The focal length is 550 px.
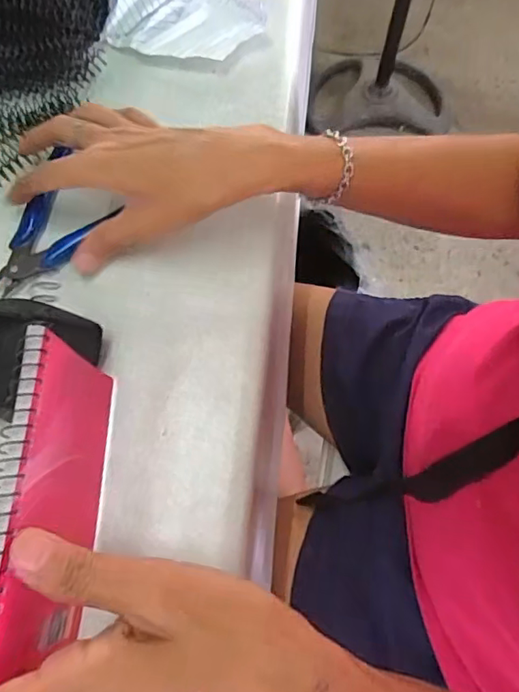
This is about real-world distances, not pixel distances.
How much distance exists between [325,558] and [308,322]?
0.700 feet

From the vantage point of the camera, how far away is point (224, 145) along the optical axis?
287mm

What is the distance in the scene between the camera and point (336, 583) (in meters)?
0.463

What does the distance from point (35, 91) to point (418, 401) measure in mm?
371

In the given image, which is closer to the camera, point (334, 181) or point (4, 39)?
point (334, 181)

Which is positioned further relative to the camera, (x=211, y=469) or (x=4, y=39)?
(x=4, y=39)

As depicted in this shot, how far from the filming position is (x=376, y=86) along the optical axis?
49.95 inches

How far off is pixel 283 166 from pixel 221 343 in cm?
11.1

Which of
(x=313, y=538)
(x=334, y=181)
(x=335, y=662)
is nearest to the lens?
(x=335, y=662)

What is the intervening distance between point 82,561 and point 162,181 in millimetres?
182

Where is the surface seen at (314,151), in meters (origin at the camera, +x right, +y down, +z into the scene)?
(0.031, -0.115, 0.299)

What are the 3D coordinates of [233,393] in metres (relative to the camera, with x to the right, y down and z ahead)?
(-0.015, 0.023, 0.326)

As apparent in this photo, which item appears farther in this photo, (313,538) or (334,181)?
(313,538)

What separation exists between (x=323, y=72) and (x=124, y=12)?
1118 mm

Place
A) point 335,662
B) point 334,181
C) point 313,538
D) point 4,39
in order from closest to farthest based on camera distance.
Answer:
point 335,662 < point 334,181 < point 4,39 < point 313,538

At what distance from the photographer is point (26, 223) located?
354mm

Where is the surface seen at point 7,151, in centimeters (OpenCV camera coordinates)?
(-17.7, -13.9, 36.7)

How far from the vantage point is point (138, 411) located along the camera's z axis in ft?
1.048

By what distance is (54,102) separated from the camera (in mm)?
378

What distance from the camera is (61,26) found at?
14.37 inches

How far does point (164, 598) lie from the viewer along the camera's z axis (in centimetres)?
22.8

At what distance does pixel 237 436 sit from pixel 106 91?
0.942 feet

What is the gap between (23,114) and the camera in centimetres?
37.7
